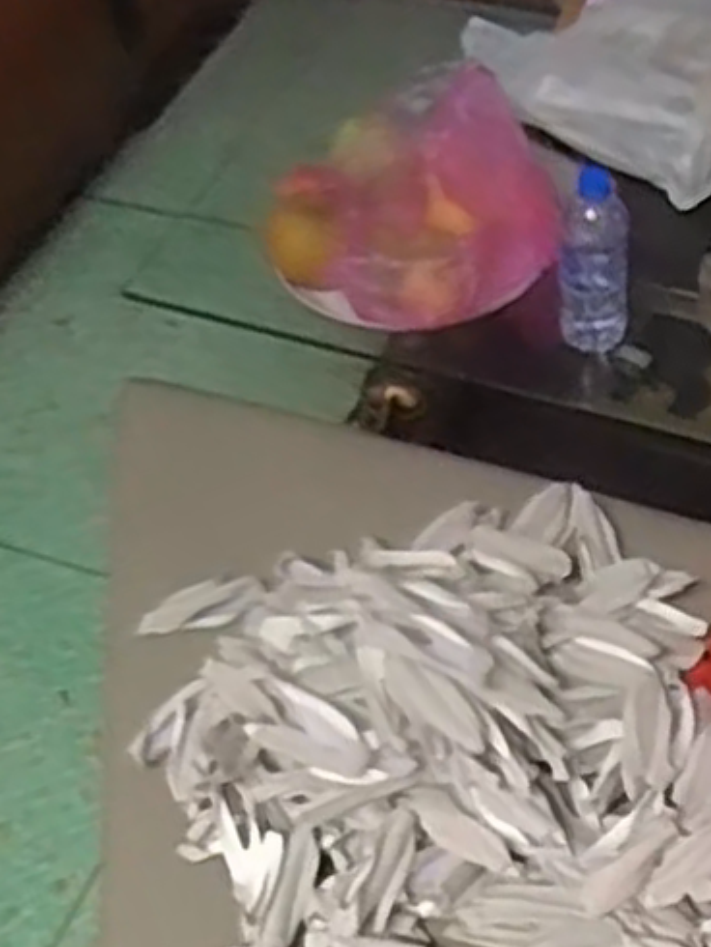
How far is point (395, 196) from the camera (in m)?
1.29
